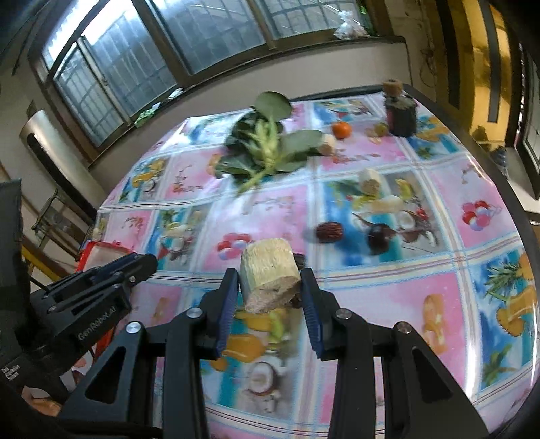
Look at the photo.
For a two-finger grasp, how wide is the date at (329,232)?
2.7 centimeters
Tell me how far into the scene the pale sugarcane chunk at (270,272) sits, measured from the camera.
10.2 centimeters
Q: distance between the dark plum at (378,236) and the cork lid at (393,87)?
21.9 centimeters
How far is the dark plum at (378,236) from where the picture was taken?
15.6 centimeters
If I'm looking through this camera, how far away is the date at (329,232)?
18.3 centimeters
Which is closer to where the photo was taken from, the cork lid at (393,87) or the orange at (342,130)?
The cork lid
